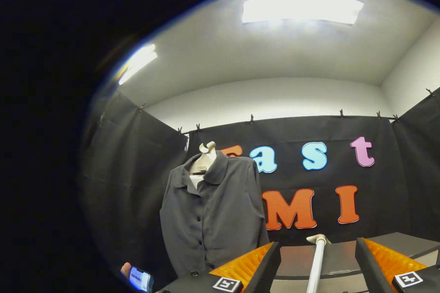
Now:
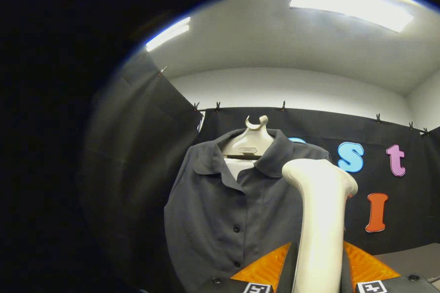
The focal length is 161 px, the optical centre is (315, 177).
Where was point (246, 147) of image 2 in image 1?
[200, 167]
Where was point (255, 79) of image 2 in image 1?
[231, 94]
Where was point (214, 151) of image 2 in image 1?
[183, 172]
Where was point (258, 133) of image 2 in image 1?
[208, 155]
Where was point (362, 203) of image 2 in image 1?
[332, 196]
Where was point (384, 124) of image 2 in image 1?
[348, 118]
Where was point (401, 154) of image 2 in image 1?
[368, 145]
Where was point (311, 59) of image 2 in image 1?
[278, 67]
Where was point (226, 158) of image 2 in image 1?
[191, 175]
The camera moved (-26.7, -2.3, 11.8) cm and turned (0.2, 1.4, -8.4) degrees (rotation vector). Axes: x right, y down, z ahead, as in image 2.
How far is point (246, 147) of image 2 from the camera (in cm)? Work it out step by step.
Same point in image 1: (200, 167)
Lens distortion: too large to triangulate
Depth: about 39.0 cm
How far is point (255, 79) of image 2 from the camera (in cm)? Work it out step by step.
Same point in image 1: (231, 94)
Lens distortion: too large to triangulate
Depth: about 186.0 cm
